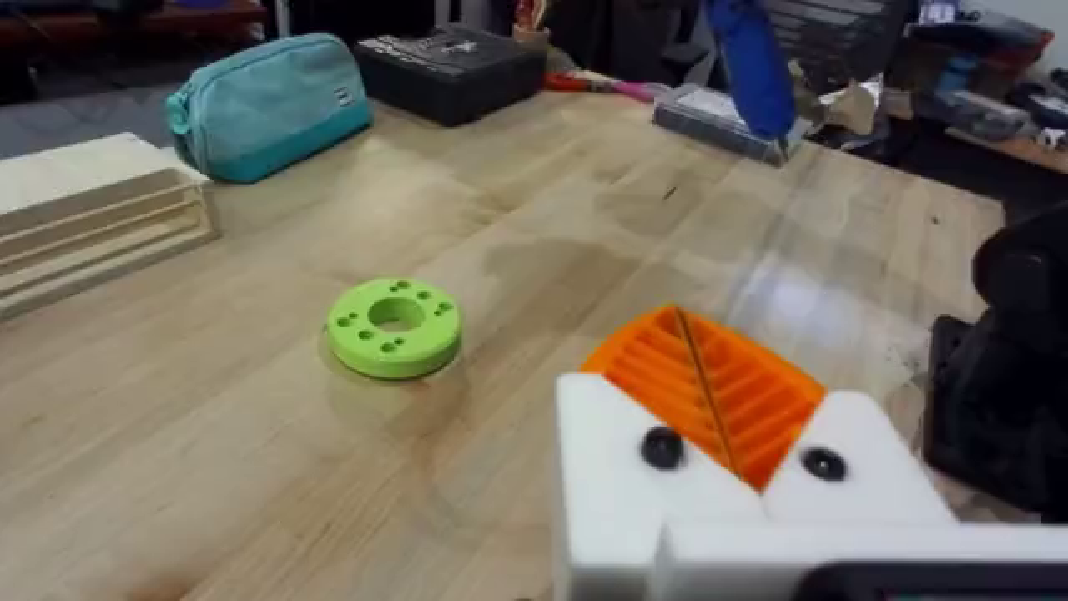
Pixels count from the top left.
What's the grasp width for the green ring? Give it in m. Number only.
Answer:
0.084
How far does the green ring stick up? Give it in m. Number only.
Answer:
0.021
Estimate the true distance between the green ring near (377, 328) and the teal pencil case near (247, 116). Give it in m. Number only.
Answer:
0.271
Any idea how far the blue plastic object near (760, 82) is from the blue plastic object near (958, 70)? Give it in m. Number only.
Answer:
1.486
